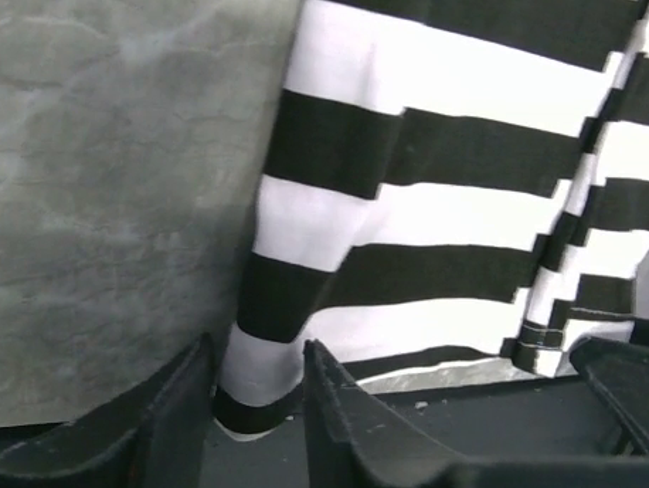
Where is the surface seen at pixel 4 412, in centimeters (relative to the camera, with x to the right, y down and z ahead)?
(-7.6, 4.0, 12.3)

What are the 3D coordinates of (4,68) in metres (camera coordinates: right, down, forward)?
(-0.057, -0.031, 0.096)

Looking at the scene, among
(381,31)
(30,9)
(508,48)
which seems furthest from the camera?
(508,48)

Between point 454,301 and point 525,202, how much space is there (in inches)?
1.53

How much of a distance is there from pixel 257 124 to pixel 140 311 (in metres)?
0.05

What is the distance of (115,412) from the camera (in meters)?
0.09

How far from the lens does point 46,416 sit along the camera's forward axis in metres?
0.13

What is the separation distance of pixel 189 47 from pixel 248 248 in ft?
0.17

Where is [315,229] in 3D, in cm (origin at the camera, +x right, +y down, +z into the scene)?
(-0.2, -0.3, 13.6)

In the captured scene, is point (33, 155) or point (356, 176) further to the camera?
point (356, 176)

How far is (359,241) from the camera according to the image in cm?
15.4

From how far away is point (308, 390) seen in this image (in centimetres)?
13.7

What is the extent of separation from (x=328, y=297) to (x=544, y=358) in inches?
4.26

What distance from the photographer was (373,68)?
0.410ft

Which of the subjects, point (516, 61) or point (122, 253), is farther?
point (516, 61)

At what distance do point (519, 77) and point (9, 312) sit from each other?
14.4 centimetres

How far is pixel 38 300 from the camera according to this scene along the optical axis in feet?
0.38

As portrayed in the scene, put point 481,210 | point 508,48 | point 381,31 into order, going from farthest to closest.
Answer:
1. point 481,210
2. point 508,48
3. point 381,31

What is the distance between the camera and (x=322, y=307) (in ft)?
0.52

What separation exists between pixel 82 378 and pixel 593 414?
11.36 inches

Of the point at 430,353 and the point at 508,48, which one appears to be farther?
the point at 430,353

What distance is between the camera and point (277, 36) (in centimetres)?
12.2

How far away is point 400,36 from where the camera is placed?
0.408ft
